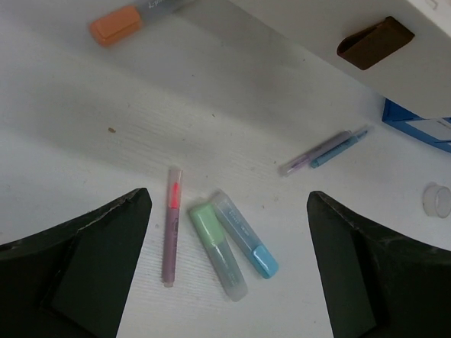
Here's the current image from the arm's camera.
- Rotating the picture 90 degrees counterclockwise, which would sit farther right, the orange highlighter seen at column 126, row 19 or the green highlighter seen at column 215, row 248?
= the green highlighter
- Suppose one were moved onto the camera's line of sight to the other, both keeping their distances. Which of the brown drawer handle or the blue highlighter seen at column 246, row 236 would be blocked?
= the blue highlighter
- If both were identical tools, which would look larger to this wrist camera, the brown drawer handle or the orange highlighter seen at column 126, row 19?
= the brown drawer handle
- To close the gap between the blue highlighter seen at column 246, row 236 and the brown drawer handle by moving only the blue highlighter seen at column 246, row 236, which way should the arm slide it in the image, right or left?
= right
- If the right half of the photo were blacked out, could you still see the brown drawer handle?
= no
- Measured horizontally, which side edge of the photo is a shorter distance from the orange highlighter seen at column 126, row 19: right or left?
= left
